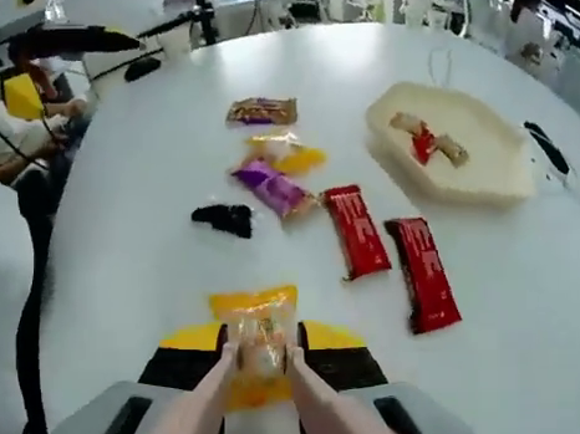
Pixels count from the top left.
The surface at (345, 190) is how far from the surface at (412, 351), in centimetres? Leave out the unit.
13.8
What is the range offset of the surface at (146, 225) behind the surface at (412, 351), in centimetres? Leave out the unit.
7.3
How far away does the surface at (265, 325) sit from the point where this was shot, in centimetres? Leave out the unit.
12.7
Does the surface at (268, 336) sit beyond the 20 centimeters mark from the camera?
No
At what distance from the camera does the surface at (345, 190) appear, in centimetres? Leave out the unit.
21.9
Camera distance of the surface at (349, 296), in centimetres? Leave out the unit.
17.1
